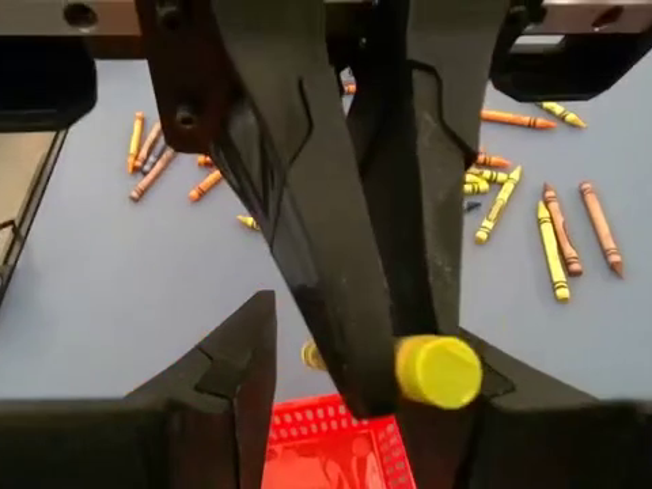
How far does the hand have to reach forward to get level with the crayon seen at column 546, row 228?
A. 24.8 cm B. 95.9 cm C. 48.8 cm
A.
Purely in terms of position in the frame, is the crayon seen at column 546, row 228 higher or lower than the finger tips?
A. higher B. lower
A.
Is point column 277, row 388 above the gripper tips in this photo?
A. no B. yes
A.
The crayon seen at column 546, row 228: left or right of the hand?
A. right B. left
A.
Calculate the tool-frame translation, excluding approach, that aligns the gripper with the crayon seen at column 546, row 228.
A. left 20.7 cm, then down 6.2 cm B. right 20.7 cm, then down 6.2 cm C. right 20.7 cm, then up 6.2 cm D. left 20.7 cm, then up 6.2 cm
B.
